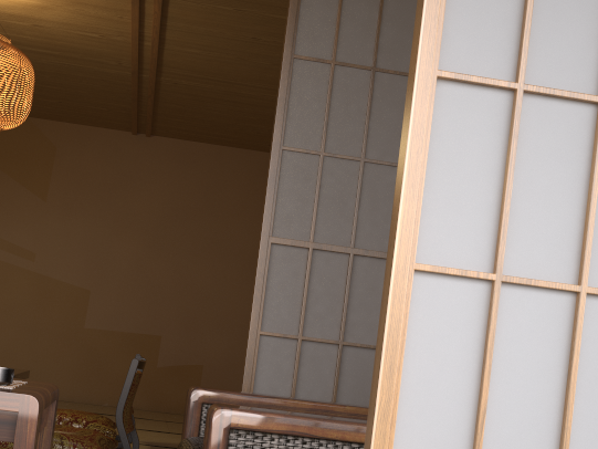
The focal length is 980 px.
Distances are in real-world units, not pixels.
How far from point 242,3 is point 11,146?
4109 mm

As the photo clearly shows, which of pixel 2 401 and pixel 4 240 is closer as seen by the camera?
pixel 2 401

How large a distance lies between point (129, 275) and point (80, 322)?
614 mm

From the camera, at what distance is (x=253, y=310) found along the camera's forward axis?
10.0ft

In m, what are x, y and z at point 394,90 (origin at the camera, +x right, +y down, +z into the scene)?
(0.36, -0.50, 3.80)

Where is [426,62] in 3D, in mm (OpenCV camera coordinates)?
(184, -234, 1468)

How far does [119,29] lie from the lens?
20.0 feet

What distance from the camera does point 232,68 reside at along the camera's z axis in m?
6.64

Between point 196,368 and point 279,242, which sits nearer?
point 279,242

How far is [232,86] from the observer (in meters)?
7.10

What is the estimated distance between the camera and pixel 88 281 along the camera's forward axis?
8.79m

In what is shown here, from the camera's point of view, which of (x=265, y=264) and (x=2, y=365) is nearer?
(x=265, y=264)

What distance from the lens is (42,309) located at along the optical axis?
869 centimetres

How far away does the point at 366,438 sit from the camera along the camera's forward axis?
1422mm

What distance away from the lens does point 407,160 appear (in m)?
1.45

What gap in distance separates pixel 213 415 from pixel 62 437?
9.10 feet

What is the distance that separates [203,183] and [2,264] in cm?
196

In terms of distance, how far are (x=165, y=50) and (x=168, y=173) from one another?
271 centimetres

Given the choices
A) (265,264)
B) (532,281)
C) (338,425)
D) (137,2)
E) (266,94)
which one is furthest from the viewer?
(266,94)

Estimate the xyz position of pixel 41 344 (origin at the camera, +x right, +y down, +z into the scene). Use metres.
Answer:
(-2.31, 1.07, 8.65)

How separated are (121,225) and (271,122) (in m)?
1.84

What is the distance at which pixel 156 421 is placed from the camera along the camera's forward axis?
7.65 meters

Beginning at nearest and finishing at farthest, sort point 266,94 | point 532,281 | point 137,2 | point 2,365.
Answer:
point 532,281 < point 137,2 < point 266,94 < point 2,365
